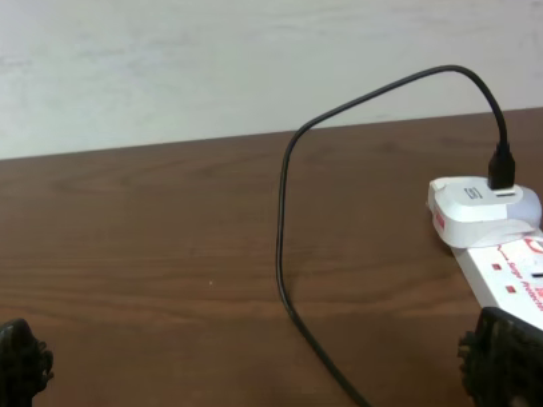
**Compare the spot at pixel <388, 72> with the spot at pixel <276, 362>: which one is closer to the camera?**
The spot at pixel <276, 362> is closest.

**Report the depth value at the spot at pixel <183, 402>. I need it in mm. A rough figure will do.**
The spot at pixel <183, 402> sits about 271 mm away.

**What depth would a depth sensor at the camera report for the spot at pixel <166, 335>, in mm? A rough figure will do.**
Somewhere near 320 mm.

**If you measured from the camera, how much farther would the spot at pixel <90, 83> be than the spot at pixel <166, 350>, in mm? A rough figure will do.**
I'd say 278 mm.

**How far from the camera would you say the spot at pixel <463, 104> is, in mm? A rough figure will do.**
Approximately 600 mm.

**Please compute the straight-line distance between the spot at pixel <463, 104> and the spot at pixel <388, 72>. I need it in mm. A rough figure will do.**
Close to 114 mm.

